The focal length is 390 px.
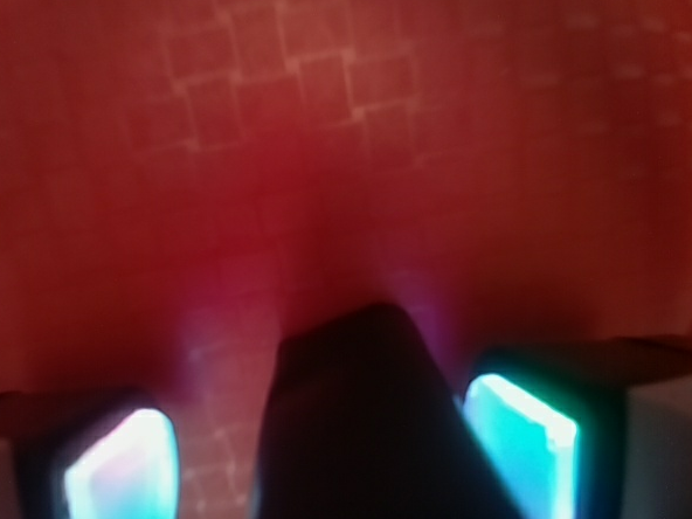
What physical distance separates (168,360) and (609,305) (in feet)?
0.294

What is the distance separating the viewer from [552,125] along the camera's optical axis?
0.069m

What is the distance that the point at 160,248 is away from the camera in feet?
0.214

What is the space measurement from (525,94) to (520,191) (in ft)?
0.055

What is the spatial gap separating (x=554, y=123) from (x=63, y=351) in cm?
10.0

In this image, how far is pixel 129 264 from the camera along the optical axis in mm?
65

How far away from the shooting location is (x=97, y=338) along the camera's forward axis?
0.067 metres

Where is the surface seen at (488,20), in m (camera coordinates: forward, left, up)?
(0.064, -0.024, 0.039)

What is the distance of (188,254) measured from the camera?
0.217 feet

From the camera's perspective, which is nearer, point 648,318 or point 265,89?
point 265,89

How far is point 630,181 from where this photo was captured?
0.074 metres

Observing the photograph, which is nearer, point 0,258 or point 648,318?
point 0,258

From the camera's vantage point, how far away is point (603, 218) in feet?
0.246

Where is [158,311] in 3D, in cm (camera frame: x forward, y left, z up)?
(6.8, 3.4, -0.9)

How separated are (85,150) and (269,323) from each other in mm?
43

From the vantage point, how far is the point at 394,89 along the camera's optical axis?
0.064 metres
